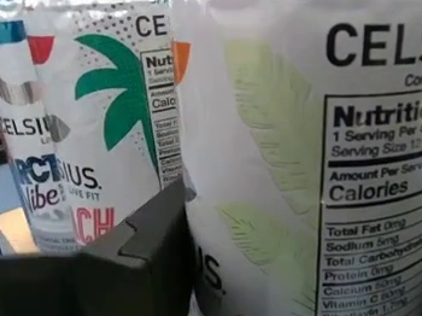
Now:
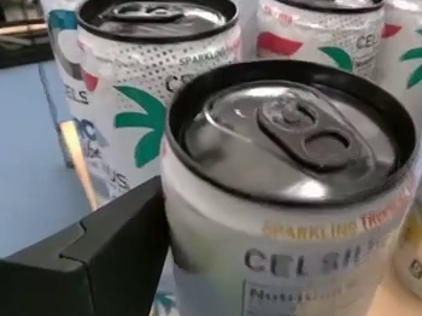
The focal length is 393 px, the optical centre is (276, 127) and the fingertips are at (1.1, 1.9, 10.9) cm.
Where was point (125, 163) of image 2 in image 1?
[93, 149]
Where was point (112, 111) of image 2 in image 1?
[73, 75]
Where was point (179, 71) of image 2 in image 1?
[150, 11]
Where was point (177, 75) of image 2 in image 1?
[149, 15]
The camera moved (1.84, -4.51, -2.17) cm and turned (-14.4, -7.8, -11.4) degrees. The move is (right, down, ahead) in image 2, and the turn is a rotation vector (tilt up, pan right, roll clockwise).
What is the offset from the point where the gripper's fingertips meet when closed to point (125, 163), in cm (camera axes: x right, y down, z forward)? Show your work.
In image 1: (93, 149)
Lens distortion: small
With the camera's turn undone = (93, 149) rotated by (14.4, 7.8, 11.4) degrees = (159, 20)
Disparity in y = 20 - 163 = -143 px
Pixels from centre = 20 - 127 = -107 px
Depth = (focal length * move down - pixels from centre * move ahead) / disparity = (393 * (-4.51) - (-107) * (-2.17)) / (-143) = (-1772.43 - 232.19) / (-143) = -2004.62 / (-143) = 14.0 cm
Right of the camera = (x - centre x) * depth / focal length = (125 - 276) * 14.0 / 393 = -5.4 cm
Down from the camera = (y - centre y) * depth / focal length = (163 - 127) * 14.0 / 393 = 1.3 cm
From the fingertips = (right, down, depth) - fingertips = (-5.4, 1.3, 14.0) - (1.1, 1.9, 10.9) = (-6.5, -0.6, 3.1) cm
Between the fingers? no
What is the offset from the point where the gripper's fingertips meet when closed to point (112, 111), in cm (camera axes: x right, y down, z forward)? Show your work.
In image 1: (73, 75)
Lens distortion: small
With the camera's turn undone = (73, 75) rotated by (14.4, 7.8, 11.4) degrees = (148, -60)
Disparity in y = -60 - 111 = -171 px
Pixels from centre = -60 - 127 = -187 px
Depth = (focal length * move down - pixels from centre * move ahead) / disparity = (393 * (-4.51) - (-187) * (-2.17)) / (-171) = (-1772.43 - 405.79) / (-171) = -2178.22 / (-171) = 12.7 cm
Right of the camera = (x - centre x) * depth / focal length = (112 - 276) * 12.7 / 393 = -5.3 cm
Down from the camera = (y - centre y) * depth / focal length = (111 - 127) * 12.7 / 393 = -0.5 cm
From the fingertips = (right, down, depth) - fingertips = (-5.3, -0.5, 12.7) - (1.1, 1.9, 10.9) = (-6.4, -2.4, 1.8) cm
Between the fingers? no
